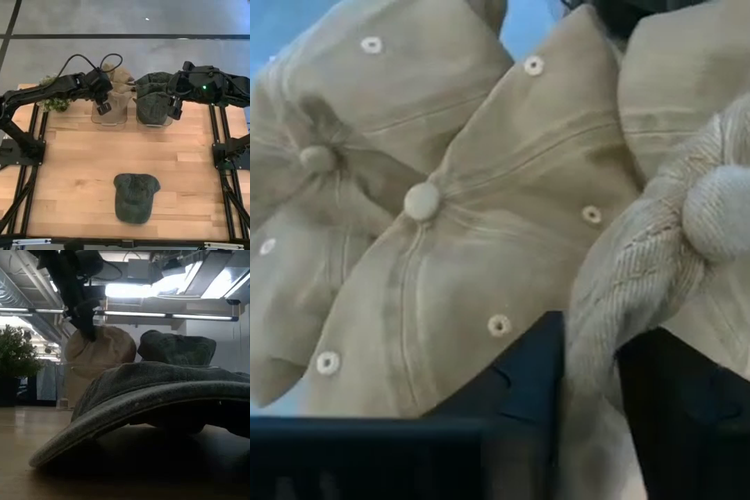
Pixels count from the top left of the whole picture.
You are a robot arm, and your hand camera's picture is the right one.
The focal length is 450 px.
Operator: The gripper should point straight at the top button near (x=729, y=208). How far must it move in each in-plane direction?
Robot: 2.5 cm right, 3.4 cm up
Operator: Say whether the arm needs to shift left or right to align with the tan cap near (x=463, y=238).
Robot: left
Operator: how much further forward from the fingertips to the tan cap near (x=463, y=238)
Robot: ~7.7 cm
